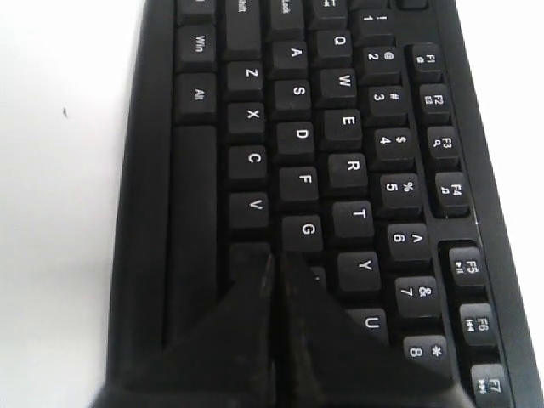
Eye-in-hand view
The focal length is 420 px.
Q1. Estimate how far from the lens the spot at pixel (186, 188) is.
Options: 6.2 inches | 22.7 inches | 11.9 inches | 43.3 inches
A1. 6.2 inches

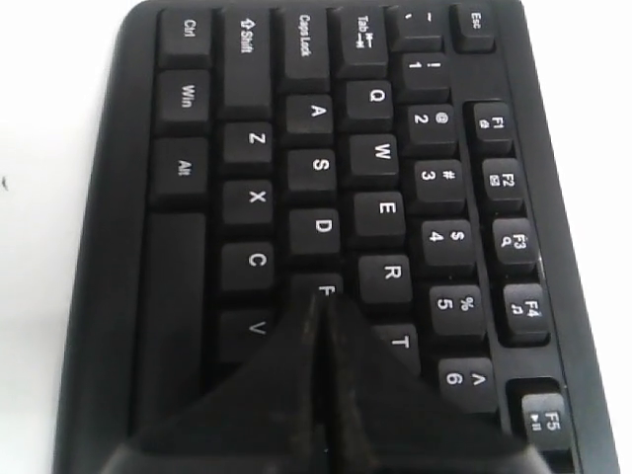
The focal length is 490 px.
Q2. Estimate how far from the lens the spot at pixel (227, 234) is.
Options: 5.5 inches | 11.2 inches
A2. 5.5 inches

